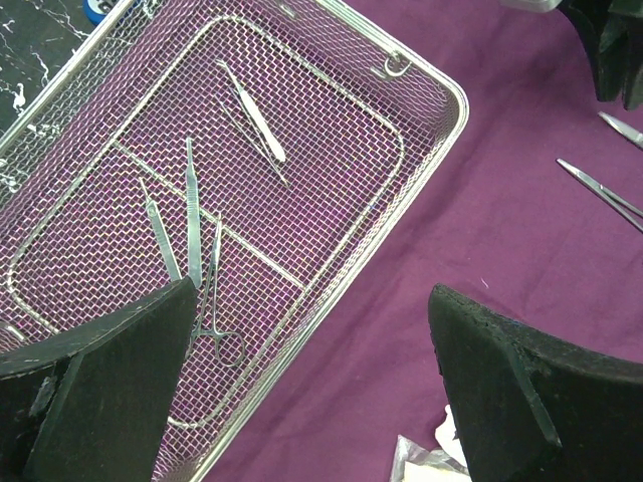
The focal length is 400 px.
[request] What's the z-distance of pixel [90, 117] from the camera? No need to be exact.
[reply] 32 centimetres
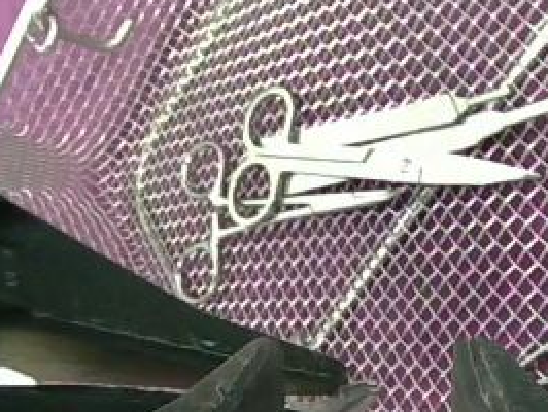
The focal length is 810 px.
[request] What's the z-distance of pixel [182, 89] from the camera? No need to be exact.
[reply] 37 centimetres
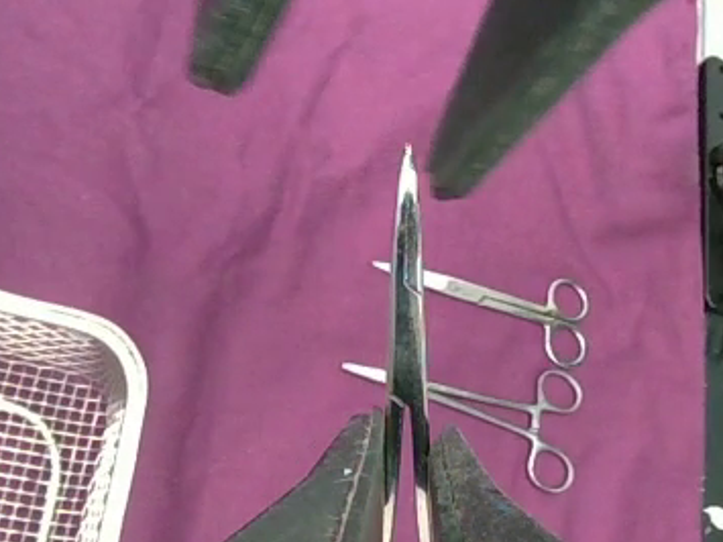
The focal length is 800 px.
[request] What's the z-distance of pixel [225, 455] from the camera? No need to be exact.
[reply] 35 centimetres
